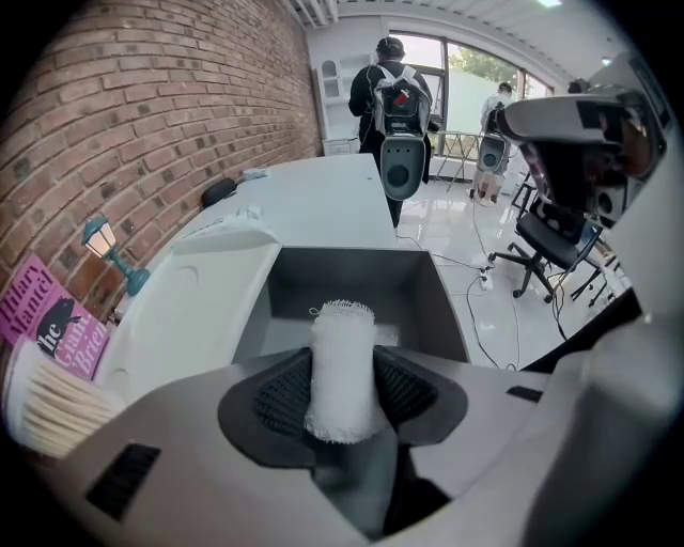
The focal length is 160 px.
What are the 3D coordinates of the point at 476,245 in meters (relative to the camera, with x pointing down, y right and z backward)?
(-0.240, 1.250, -1.225)

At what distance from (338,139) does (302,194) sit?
77.38 inches

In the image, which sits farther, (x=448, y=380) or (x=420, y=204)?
(x=420, y=204)

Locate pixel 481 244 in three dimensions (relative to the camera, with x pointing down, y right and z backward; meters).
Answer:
(-0.255, 1.322, -1.224)

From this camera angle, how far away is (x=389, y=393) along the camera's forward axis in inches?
2.73

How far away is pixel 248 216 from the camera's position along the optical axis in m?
0.230

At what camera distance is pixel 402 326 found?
0.131m

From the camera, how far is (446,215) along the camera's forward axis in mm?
1608

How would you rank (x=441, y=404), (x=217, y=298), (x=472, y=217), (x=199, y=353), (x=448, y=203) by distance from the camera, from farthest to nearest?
(x=448, y=203)
(x=472, y=217)
(x=217, y=298)
(x=199, y=353)
(x=441, y=404)

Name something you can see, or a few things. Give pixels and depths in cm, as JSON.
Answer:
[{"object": "grey box", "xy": [320, 282], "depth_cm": 15.2}, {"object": "white gauze roll", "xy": [342, 368], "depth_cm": 8.0}]

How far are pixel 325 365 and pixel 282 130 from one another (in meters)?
1.516

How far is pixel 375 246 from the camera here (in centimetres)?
22.0

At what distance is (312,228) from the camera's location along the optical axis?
26.6cm

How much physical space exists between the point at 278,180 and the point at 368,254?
58.3 cm

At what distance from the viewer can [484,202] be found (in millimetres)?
1843

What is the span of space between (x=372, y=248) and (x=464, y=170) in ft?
11.762

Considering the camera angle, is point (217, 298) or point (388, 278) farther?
point (388, 278)

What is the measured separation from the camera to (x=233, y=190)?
53.5 cm
